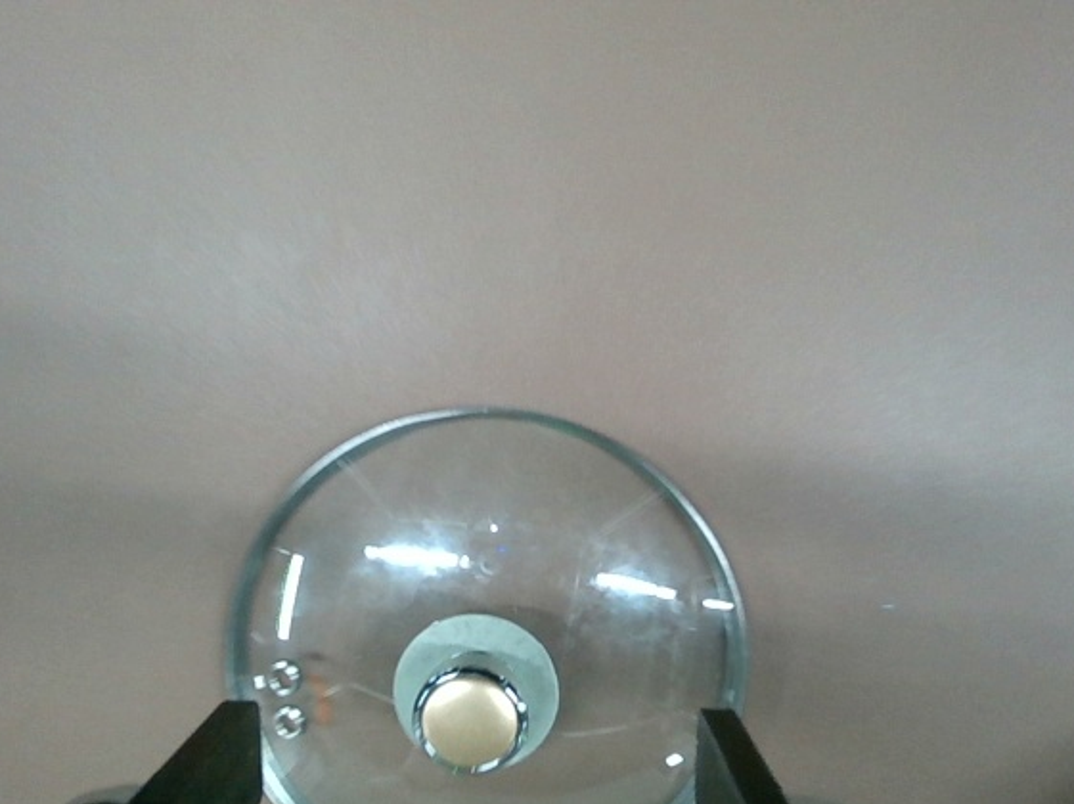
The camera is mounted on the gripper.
Prompt: How wide does the copper knob at x=471, y=714 measure? In mm, please. Roughly is fine. Write numbers in words.
Response: forty-two millimetres

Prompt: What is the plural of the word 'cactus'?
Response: Cacti or cactuses

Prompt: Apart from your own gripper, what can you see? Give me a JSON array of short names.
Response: ["clear glass lid with a gold-coloured knob", "brownish-grey surface"]

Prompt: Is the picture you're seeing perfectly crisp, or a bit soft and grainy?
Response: It's a bit soft and grainy.

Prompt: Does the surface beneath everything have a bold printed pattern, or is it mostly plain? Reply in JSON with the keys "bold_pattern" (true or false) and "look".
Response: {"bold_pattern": false, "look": "mostly plain"}

